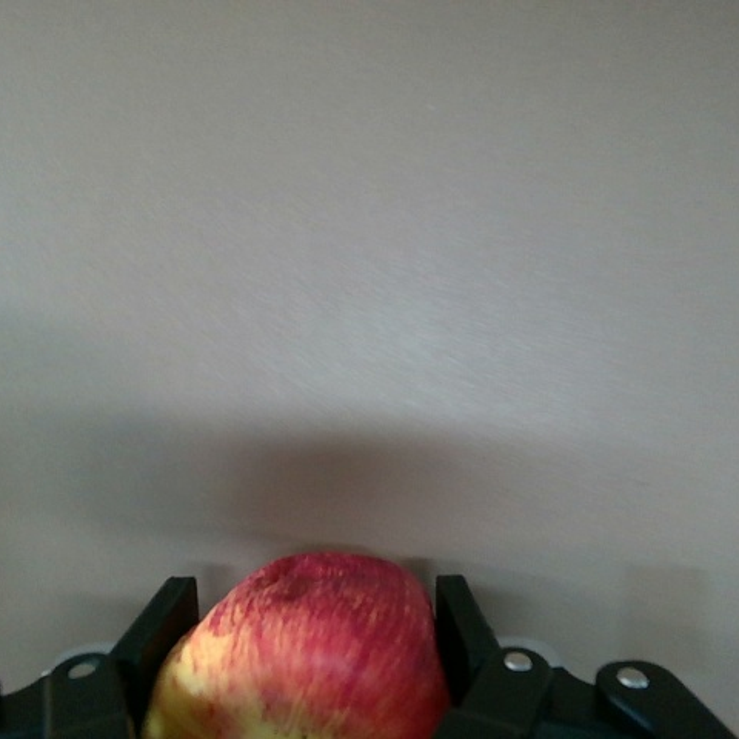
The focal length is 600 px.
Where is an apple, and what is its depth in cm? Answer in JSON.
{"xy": [317, 650], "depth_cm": 11.4}
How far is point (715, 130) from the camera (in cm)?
17.5
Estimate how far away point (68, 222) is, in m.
0.179
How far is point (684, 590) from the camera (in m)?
0.170
